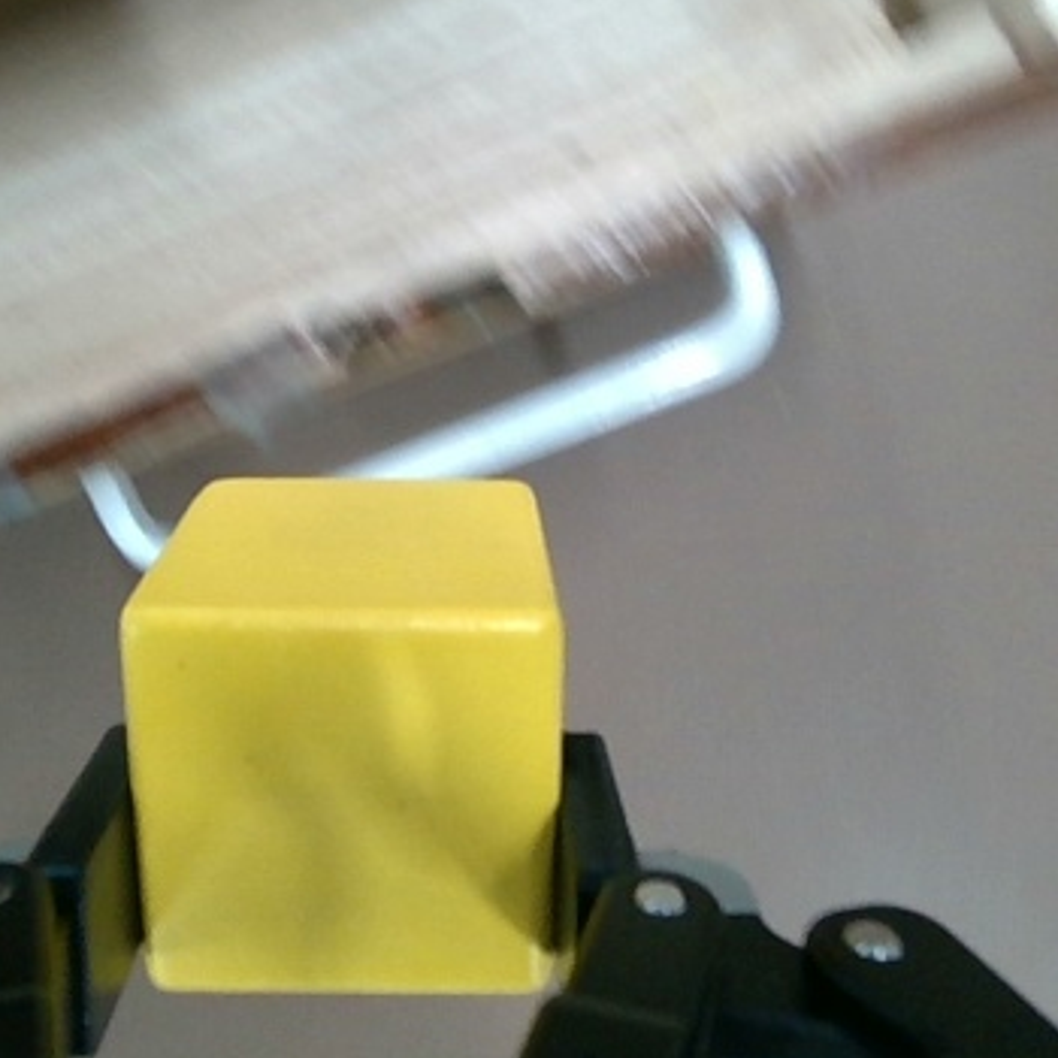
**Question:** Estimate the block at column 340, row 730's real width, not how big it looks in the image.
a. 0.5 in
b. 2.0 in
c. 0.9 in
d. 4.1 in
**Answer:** b.

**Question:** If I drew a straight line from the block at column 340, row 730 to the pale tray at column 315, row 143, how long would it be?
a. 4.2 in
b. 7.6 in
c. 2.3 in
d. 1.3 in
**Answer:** b.

